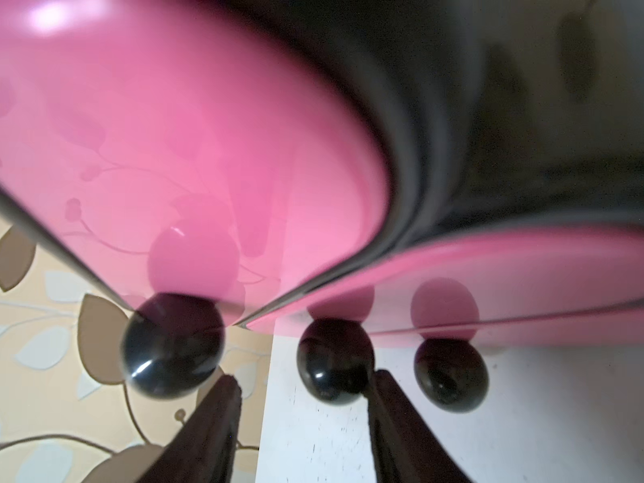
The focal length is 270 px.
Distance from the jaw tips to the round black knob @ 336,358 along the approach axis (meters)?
approximately 0.005 m
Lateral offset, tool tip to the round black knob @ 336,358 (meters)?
right: 0.013 m
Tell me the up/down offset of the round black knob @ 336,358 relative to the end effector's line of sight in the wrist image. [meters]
up: 0.009 m
